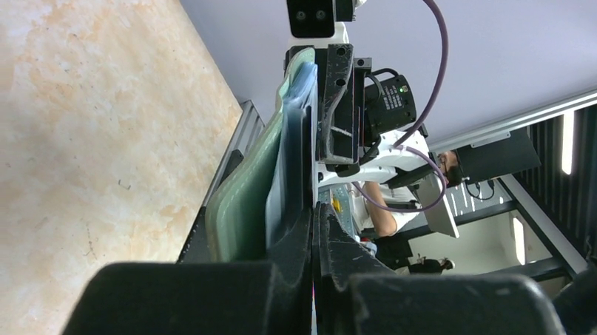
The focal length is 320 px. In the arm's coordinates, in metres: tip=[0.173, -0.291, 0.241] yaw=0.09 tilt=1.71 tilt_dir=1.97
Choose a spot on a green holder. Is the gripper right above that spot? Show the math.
Green holder: at (240, 191)
Going straight down, the gripper lands: left of the image
Gap right in the image ~ -0.045 m, ignoring height (the point only appears right of the landing spot because of the viewpoint)
Gap up in the image ~ -0.040 m
Image right, in the arm's axes = (cos(yaw), sin(yaw)) = (cos(0.09), sin(0.09)) = (0.996, 0.090)
Image up, in the arm's axes = (-sin(yaw), cos(yaw)) = (-0.090, 0.996)
Move = gap right * image right + gap up * image up = -0.045 * (0.996, 0.090) + (-0.040) * (-0.090, 0.996) = (-0.041, -0.044) m
Goal = tip + move = (0.173, -0.291) + (-0.041, -0.044) = (0.132, -0.335) m
Length of the move = sqrt((-0.041)**2 + (-0.044)**2) = 0.060 m
Lined up (within 0.02 m)? 0.060 >= 0.02, so no
